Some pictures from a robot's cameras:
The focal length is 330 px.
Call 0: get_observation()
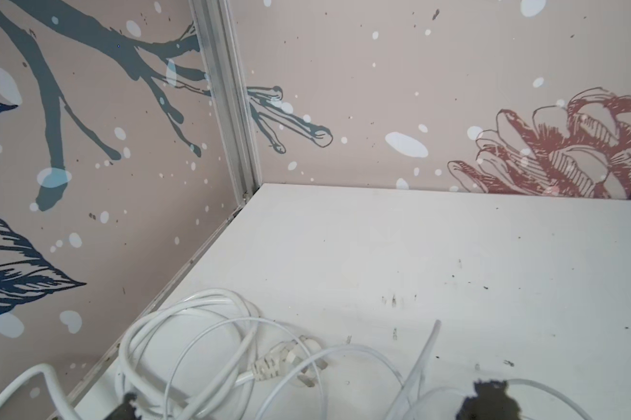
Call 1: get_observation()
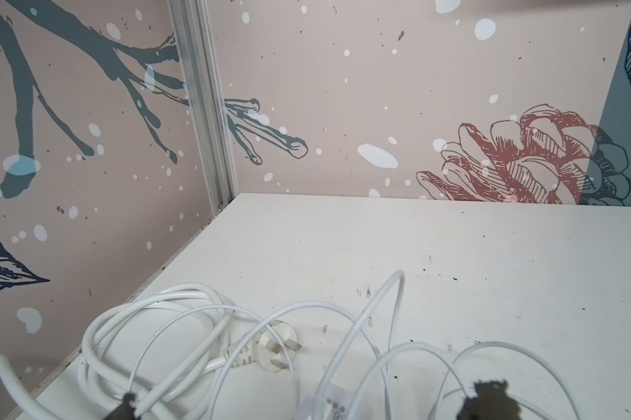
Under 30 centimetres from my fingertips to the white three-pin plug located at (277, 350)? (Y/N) Y
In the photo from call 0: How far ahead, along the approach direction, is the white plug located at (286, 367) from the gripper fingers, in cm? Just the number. 13.2
